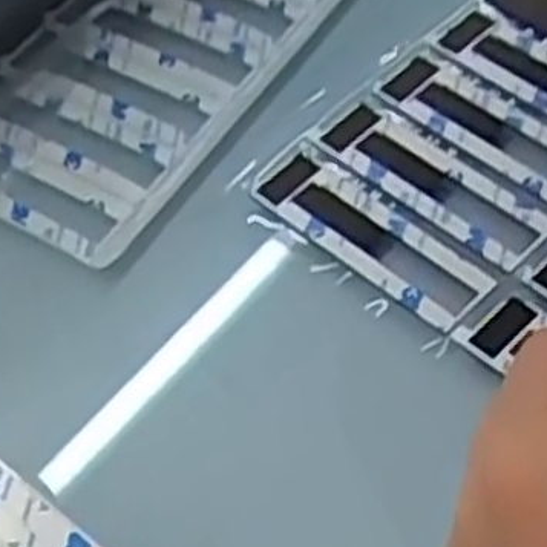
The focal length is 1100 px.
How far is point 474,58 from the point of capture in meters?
0.428

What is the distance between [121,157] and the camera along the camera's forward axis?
15.88 inches

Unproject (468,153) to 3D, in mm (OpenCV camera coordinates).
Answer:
(67, -40, 402)

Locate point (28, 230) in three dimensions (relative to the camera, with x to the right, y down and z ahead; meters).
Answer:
(-0.085, -0.015, 0.381)

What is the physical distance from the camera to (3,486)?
0.274 meters

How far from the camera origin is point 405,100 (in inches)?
16.34

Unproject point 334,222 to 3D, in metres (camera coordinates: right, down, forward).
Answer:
(0.020, -0.016, 0.383)

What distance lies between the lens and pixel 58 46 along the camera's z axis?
1.400 feet

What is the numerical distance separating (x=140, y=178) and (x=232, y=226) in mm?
37

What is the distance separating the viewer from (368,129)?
408 millimetres

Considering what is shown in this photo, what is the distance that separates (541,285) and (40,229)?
16.8 centimetres

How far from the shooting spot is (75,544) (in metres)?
0.267

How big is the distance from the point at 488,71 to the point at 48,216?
0.557 ft

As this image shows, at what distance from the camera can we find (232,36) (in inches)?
17.16

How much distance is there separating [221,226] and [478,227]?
0.288 feet

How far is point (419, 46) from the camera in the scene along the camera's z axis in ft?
1.428
